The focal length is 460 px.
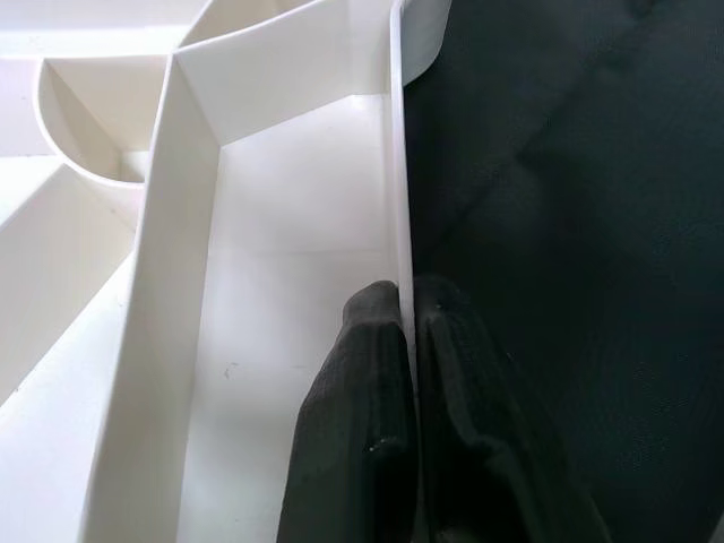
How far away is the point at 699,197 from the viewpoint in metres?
0.142

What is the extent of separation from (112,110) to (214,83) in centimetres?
4.4

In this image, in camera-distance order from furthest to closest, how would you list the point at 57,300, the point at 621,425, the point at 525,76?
the point at 525,76, the point at 57,300, the point at 621,425

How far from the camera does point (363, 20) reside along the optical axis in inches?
5.27

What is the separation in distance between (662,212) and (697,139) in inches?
1.38

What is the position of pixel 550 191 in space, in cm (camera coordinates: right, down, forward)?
(5.8, -2.5, 14.5)

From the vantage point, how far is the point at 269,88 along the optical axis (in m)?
0.151

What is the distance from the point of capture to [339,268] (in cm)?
13.7

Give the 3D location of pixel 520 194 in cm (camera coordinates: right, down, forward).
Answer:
(4.9, -2.4, 14.5)

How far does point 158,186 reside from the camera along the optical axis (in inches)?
4.78

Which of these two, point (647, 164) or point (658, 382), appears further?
point (647, 164)

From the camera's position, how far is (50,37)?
169 mm

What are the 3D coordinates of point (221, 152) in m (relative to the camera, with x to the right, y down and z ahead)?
(-0.050, -0.041, 0.160)

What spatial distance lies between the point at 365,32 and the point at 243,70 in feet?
0.131

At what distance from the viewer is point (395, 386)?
62 millimetres

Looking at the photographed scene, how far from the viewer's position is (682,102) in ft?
0.526

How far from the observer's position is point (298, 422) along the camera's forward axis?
2.57 inches

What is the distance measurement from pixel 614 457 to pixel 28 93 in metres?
0.203

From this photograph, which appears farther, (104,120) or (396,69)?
(104,120)

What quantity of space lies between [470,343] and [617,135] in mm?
127

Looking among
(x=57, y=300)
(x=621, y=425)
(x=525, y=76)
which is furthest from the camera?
(x=525, y=76)

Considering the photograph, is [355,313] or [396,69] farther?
[396,69]

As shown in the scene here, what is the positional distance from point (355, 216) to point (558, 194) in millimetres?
64
